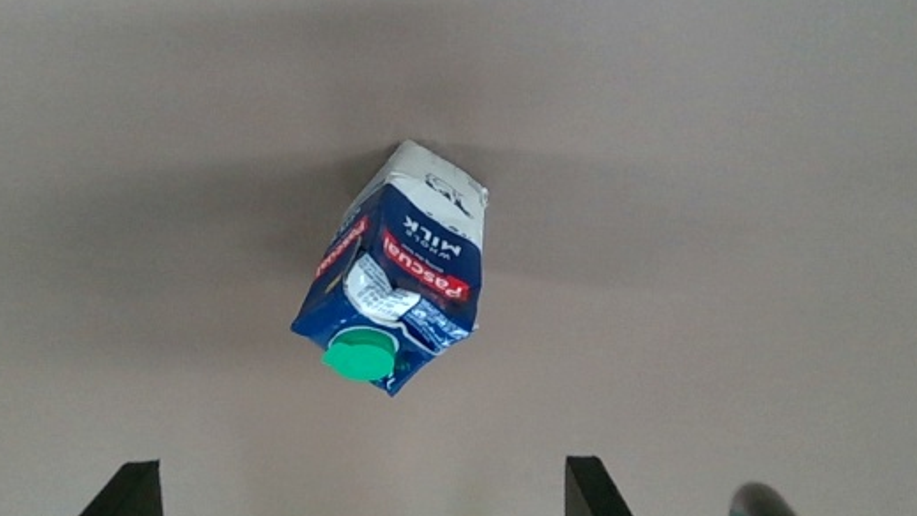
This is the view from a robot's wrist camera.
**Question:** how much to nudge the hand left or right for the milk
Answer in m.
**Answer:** right: 0.007 meters

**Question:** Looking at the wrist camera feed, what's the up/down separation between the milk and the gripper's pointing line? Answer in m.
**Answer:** up: 0.014 meters

